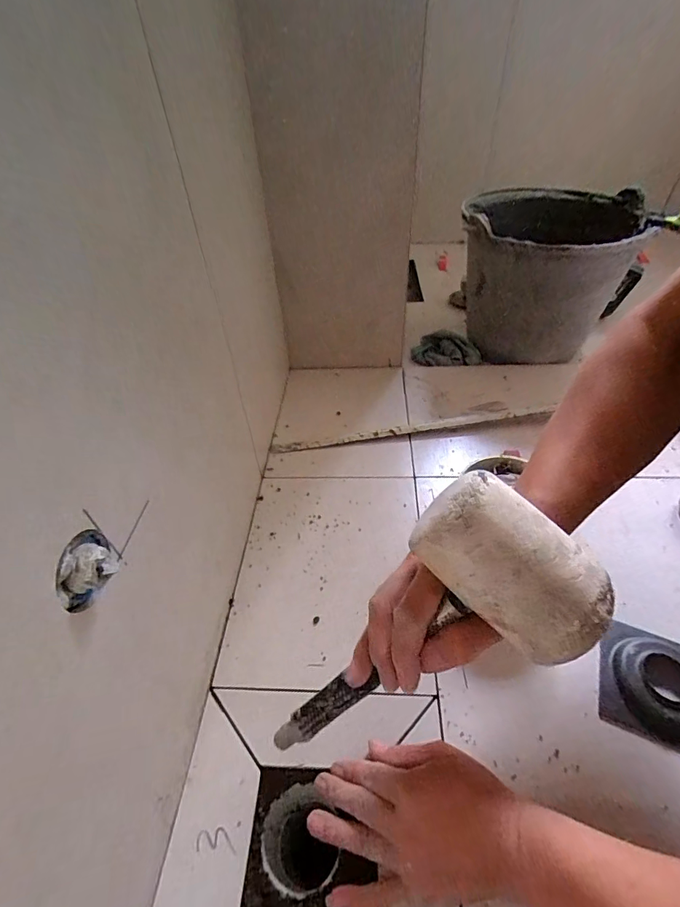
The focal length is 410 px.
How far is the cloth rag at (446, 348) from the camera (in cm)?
82.5
